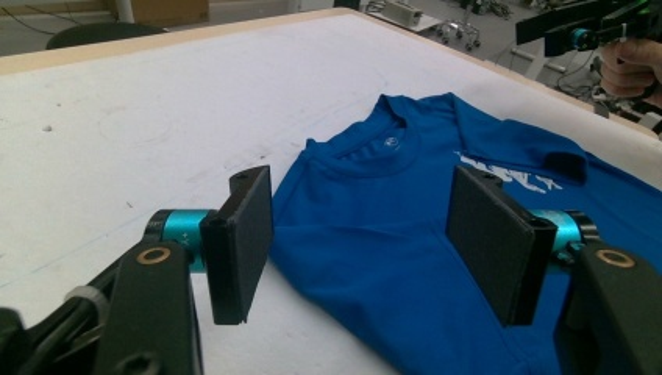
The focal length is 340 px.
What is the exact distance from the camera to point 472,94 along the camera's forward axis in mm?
435

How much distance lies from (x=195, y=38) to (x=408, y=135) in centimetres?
28.2

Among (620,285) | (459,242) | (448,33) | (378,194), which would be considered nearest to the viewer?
(620,285)

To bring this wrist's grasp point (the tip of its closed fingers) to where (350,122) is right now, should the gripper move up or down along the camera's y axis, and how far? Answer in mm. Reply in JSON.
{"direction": "up", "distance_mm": 64}

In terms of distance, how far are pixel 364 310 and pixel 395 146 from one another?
164mm

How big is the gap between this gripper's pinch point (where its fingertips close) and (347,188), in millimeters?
134

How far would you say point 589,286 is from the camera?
62 millimetres

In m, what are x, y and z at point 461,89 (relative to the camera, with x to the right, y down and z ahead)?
(0.169, -0.127, 0.439)

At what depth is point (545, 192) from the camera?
0.959ft

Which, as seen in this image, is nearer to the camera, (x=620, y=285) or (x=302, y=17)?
(x=620, y=285)

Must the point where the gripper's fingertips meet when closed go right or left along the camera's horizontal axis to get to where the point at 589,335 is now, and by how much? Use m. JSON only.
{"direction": "right", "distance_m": 0.042}

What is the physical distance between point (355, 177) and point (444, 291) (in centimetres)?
10.2

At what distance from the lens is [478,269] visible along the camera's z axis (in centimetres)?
9.1

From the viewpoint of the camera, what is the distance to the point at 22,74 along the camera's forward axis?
28.2 centimetres

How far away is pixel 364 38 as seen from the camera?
0.525m

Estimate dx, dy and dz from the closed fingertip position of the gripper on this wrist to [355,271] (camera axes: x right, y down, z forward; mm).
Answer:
(3, 44, 75)

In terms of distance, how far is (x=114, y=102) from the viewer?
0.277 metres

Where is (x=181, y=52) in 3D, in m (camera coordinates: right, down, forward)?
(-0.163, -0.147, 0.367)

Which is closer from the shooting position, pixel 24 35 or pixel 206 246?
pixel 206 246

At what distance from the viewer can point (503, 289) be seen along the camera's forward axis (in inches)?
3.14

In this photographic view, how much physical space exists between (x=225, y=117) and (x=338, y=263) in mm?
171

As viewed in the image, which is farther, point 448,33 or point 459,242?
point 448,33

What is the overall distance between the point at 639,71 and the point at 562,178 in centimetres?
14.6

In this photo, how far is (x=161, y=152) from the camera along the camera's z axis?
0.793 feet

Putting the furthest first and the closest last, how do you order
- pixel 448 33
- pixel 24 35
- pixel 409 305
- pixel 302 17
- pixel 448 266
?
pixel 448 33 > pixel 24 35 > pixel 302 17 > pixel 448 266 > pixel 409 305

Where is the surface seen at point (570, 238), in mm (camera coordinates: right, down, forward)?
(56, 12, 78)

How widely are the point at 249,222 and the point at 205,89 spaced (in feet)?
0.895
